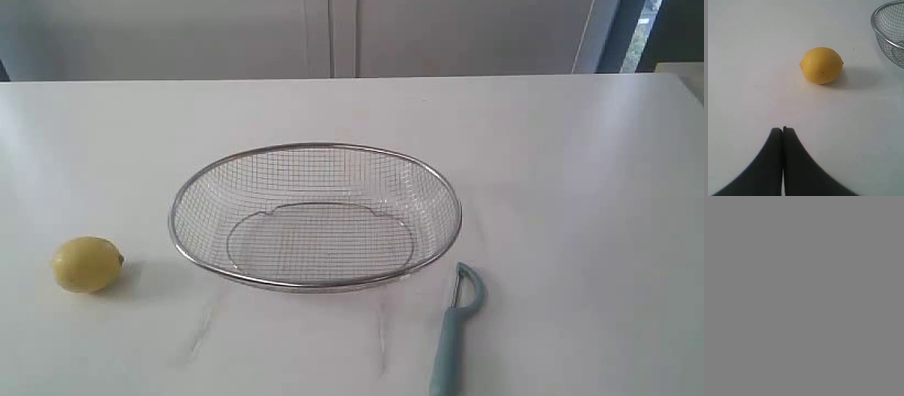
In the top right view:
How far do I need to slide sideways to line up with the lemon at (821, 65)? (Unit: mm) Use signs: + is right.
+57

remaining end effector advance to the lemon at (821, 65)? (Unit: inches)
6.8

